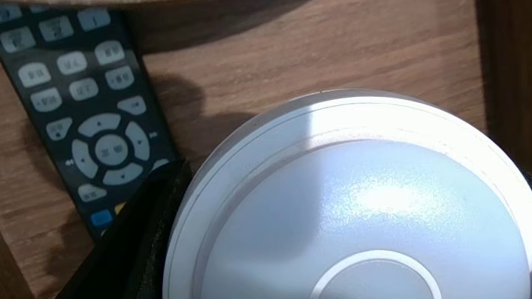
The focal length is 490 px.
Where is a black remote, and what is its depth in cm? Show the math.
Pixel: (80, 107)
Edge pixels: (32, 123), (142, 66)
Size in pixels = √((142 - 32)² + (123 - 66)²) = 124 px
True size ≈ 4.8 cm
Depth = focal length × true size / size in pixels = 490 × 4.8 / 124 = 19.0 cm
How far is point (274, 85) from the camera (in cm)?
22.9
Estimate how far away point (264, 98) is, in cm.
23.0
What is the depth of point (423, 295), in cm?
8.8
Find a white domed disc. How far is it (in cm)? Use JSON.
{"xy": [358, 273], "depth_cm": 8.6}
